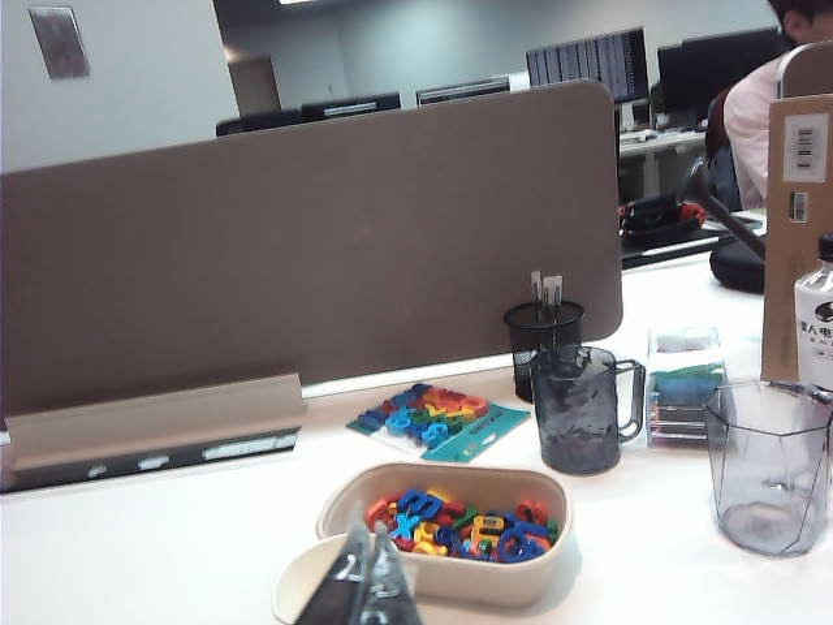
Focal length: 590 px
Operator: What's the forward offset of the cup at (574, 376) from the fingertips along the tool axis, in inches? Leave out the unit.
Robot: 13.7
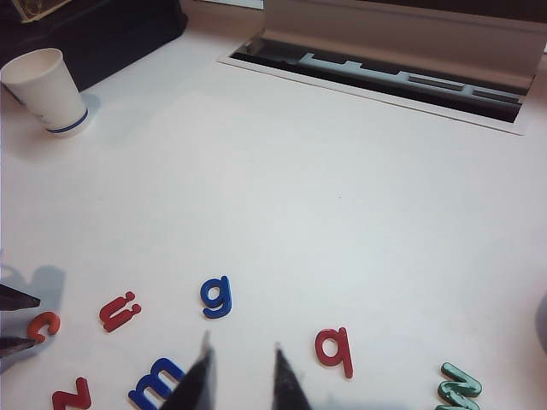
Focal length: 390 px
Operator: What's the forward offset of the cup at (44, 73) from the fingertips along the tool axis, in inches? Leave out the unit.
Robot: 14.4
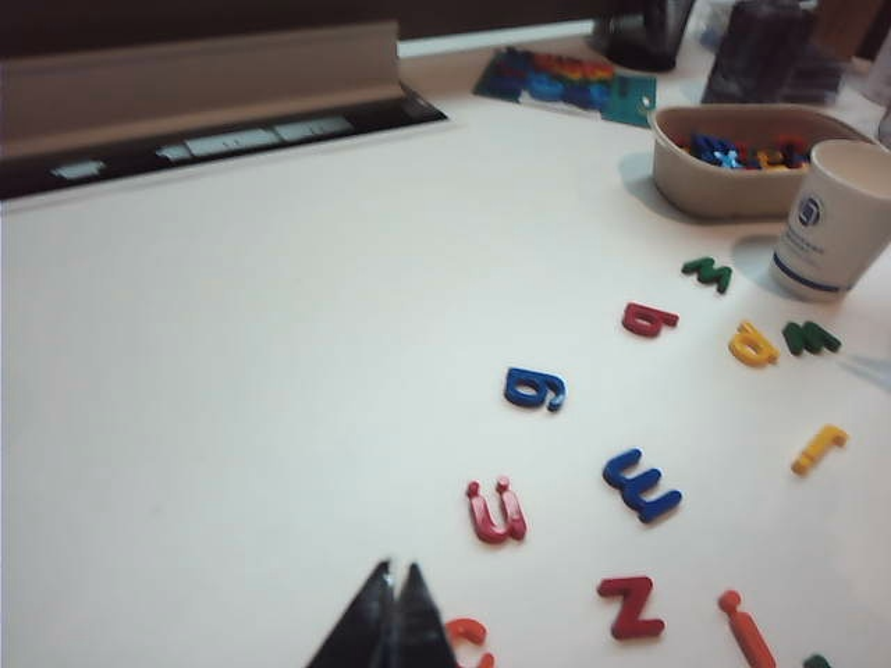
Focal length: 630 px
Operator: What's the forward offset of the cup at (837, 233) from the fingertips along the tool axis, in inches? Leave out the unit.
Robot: 11.9
